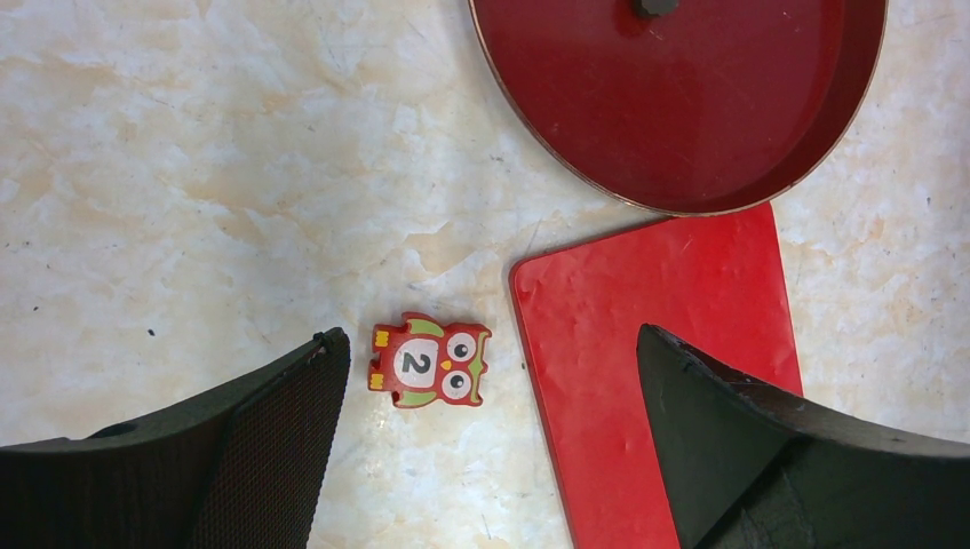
Estimate the small red owl tile's position minus the fingertip point, component-wise along the camera axes x right, y down, z forward, in inches. (-1.5, 1.4, 5.6)
